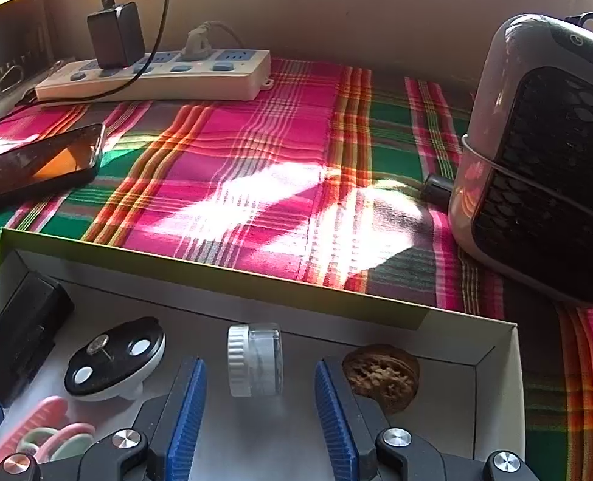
I need the depth offset of the point at 454,126 relative to the point at 152,418, please. -> 8.6 in.
What is the depth value of the point at 207,280? -> 5.5 in.
Find the depth of the point at 340,84. -> 13.5 in.
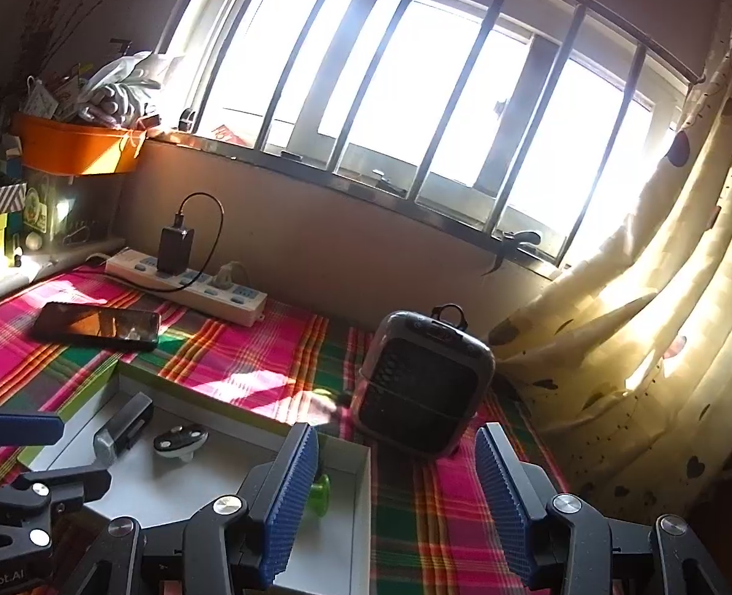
I need the depth offset of the point at 201,213 relative to the point at 352,548, please. -> 15.3 in.
What is the depth value of the point at 288,48? -> 23.9 in.
Find the depth of the point at 352,214. -> 23.7 in.
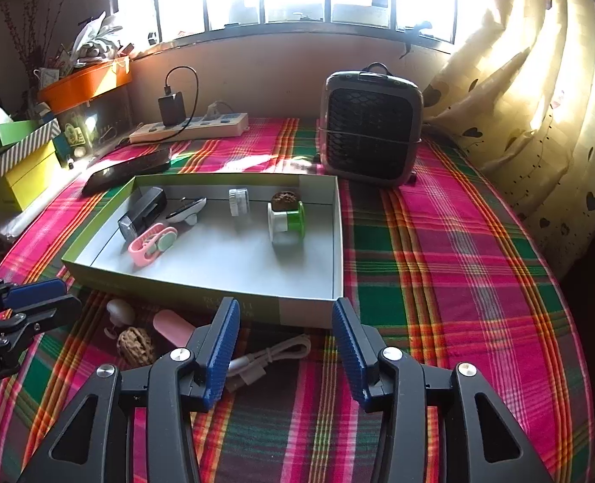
I need the depth offset of the point at 332,91 relative to the point at 137,322, please. -> 3.2 in.
What is the depth value of the point at 490,339? -> 6.1 in.
Find the depth of the point at 168,420. -> 1.9 in.
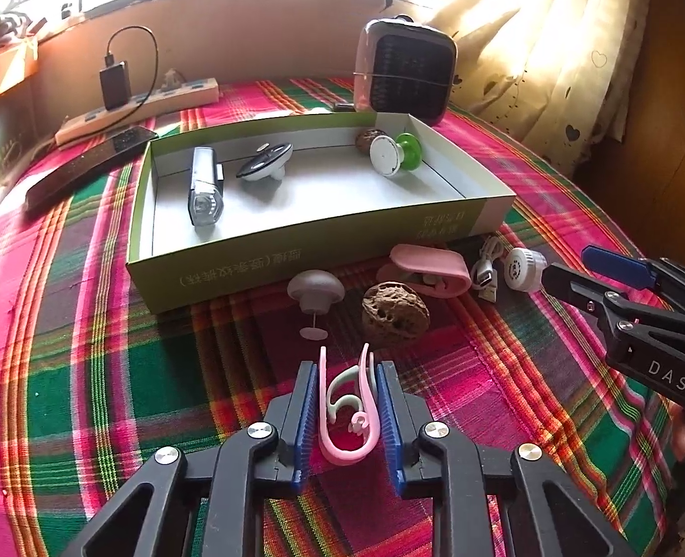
I need the depth offset of the point at 494,134 relative to the point at 407,518, please. -> 12.8 in.
What is the depth value of the point at 445,165? -> 9.9 in.
Find the depth of the point at 605,309. -> 4.1 in.
